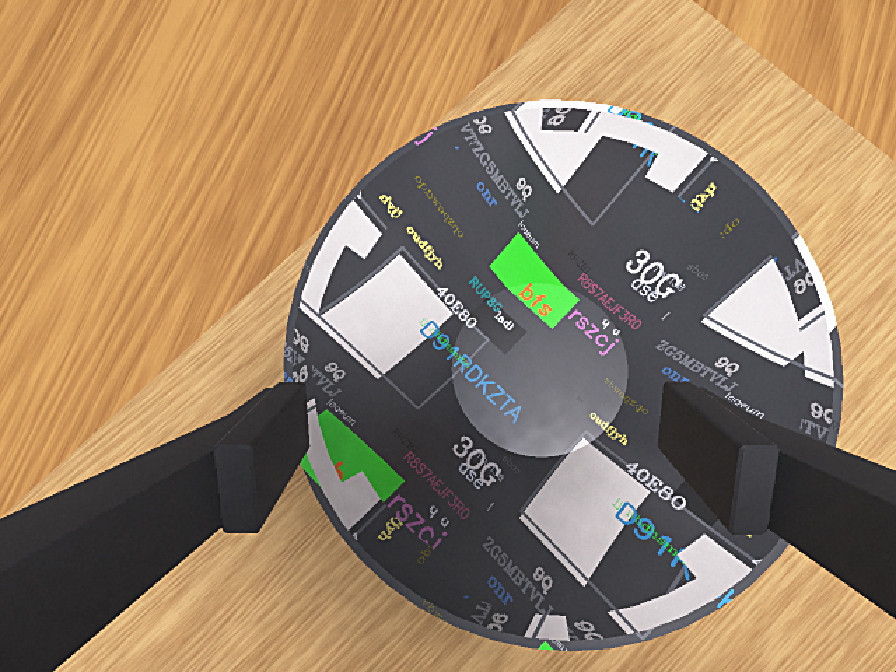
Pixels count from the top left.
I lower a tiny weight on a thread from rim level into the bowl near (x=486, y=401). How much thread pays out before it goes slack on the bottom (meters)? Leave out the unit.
0.049
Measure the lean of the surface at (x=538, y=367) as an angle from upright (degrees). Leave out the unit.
90
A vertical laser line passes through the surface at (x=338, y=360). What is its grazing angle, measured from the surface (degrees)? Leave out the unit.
46
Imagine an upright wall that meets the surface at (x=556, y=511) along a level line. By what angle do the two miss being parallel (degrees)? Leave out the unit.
51
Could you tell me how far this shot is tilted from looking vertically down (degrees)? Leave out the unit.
10
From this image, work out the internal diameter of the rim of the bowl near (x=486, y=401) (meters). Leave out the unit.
0.184
